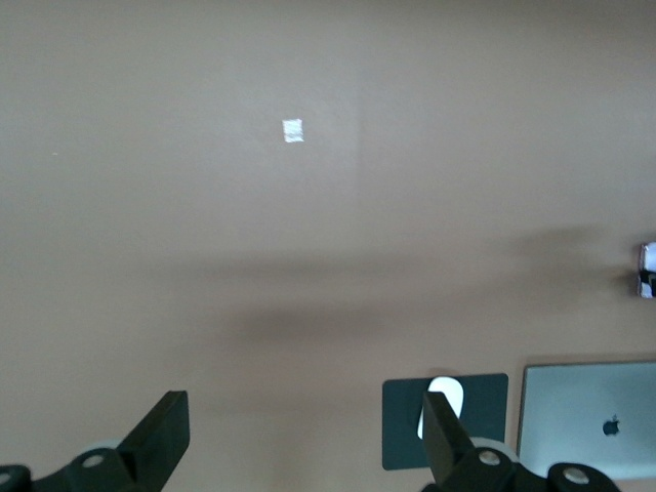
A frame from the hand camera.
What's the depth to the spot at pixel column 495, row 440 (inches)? 26 in.
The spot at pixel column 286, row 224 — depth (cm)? 57 cm.
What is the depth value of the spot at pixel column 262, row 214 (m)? 0.57 m.
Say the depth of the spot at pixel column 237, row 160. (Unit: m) 0.55 m.
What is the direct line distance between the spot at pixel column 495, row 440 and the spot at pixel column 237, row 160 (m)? 0.60 m.
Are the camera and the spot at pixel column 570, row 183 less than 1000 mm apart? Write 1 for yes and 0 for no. 1
